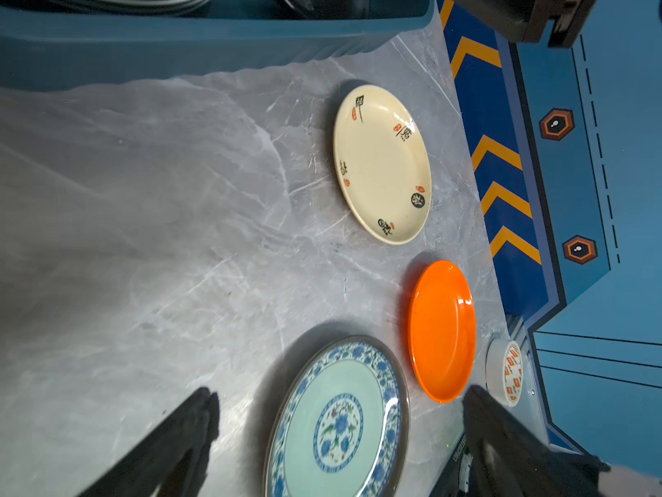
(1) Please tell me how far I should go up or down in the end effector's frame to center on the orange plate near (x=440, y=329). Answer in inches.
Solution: Down 6.1 in.
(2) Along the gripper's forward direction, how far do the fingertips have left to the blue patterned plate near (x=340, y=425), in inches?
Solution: 3.2 in.
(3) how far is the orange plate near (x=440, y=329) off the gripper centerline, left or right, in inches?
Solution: Right 5.0 in.
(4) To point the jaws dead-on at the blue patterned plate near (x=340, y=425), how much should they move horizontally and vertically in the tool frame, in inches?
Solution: Right 0.1 in, then down 5.6 in.
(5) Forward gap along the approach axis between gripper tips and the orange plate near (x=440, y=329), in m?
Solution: 0.200 m.
